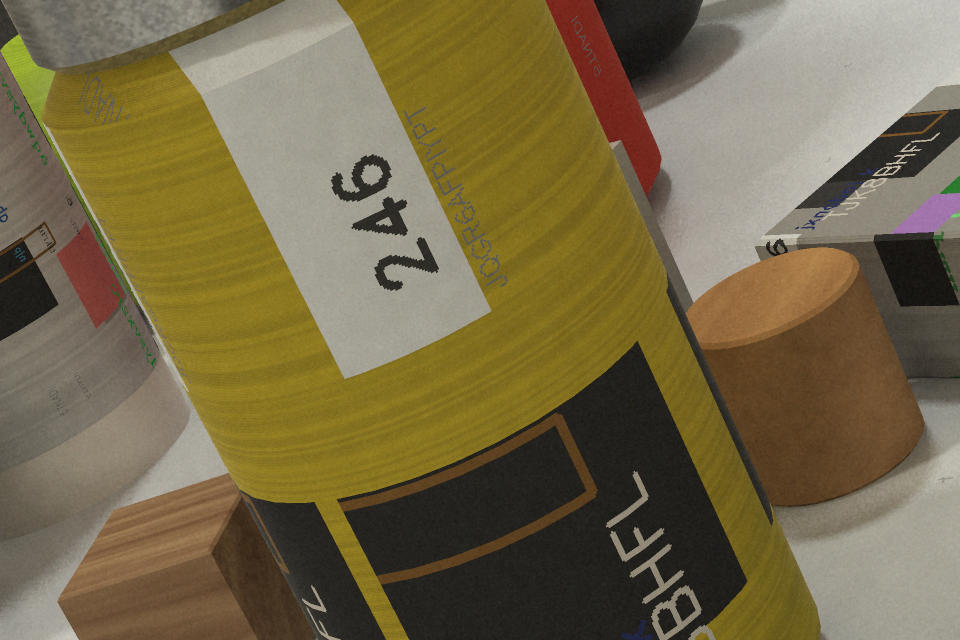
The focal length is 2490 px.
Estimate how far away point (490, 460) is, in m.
0.299
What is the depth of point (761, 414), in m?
0.378
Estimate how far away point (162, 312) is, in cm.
30.6
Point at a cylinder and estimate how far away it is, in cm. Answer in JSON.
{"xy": [808, 375], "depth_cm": 37.4}
